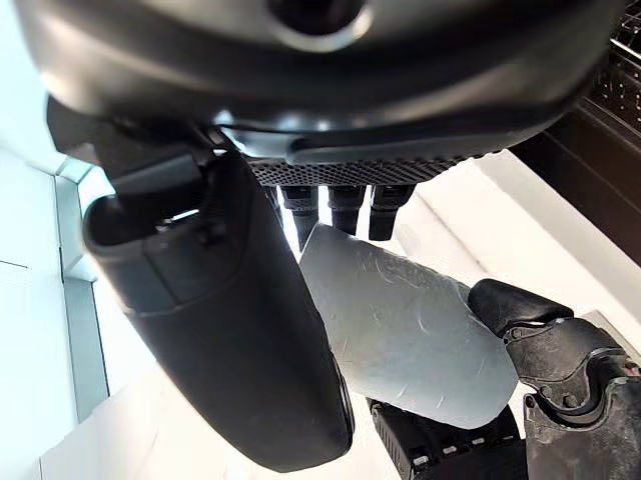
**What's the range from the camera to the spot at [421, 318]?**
13 cm.

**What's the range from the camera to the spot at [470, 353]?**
12 cm.

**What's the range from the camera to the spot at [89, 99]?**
5 cm.

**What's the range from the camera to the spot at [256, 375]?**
6 cm.

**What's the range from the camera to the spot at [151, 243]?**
5 cm.

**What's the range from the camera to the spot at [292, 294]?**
7 cm.

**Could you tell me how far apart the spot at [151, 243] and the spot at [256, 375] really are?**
3 cm.

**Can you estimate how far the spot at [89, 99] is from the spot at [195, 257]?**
3 cm.

